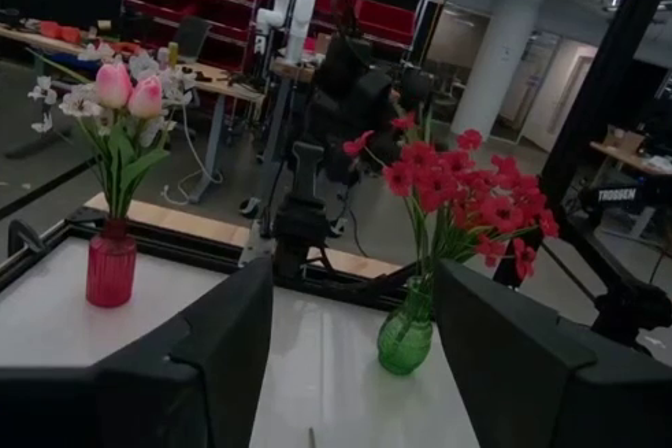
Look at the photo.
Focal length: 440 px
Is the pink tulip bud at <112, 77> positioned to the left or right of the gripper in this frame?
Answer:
left
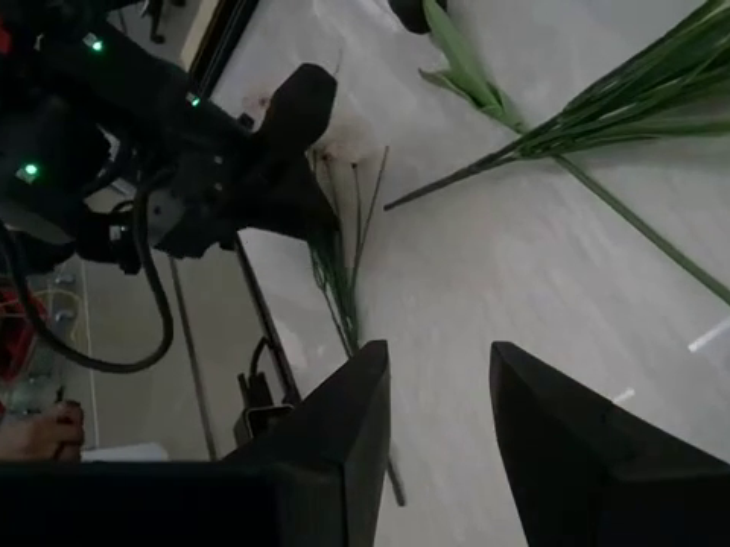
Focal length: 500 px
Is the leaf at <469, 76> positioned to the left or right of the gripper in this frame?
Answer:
right
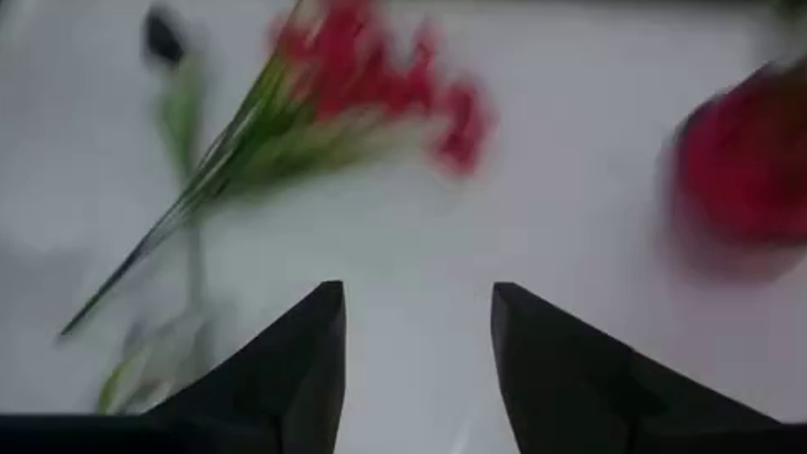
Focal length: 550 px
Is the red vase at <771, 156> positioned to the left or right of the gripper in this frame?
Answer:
right
